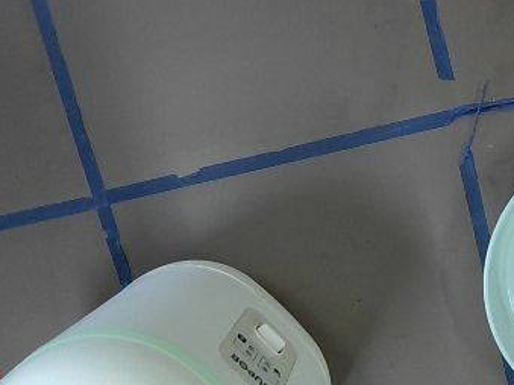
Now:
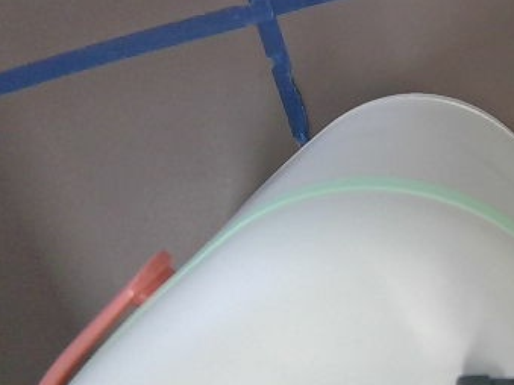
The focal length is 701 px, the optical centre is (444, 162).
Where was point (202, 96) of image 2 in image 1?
[57, 255]
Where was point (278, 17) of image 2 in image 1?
[111, 205]
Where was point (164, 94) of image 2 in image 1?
[30, 254]
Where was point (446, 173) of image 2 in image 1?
[163, 324]
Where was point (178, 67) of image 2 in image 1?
[41, 236]
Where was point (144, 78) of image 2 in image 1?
[17, 242]
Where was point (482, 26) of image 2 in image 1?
[248, 214]
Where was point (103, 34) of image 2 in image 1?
out of view
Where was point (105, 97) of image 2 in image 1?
out of view
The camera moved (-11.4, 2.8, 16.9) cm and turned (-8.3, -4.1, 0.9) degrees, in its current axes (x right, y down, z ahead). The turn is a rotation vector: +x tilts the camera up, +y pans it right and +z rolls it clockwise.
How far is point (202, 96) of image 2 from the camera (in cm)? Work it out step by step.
Same point in image 1: (57, 255)
Lens distortion: small
With the camera's turn undone = (57, 255) rotated by (8.3, 4.1, -0.9) degrees = (124, 157)
Parallax in x = 124 - 202 = -78 px
Pixels from centre = 124 - 444 = -320 px
Depth = (focal length * move right - pixels from centre * move ahead) / parallax = (701 * (-11.4) - (-320) * 16.9) / (-78) = (-7991.4 - (-5408)) / (-78) = -2583.4 / (-78) = 33.1 cm
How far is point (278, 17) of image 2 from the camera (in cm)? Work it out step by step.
Same point in image 1: (111, 205)
Lens distortion: small
With the camera's turn undone = (111, 205) rotated by (8.3, 4.1, -0.9) degrees = (170, 108)
Parallax in x = 170 - 278 = -108 px
Pixels from centre = 170 - 444 = -274 px
Depth = (focal length * move right - pixels from centre * move ahead) / parallax = (701 * (-11.4) - (-274) * 16.9) / (-108) = (-7991.4 - (-4630.6)) / (-108) = -3360.8 / (-108) = 31.1 cm
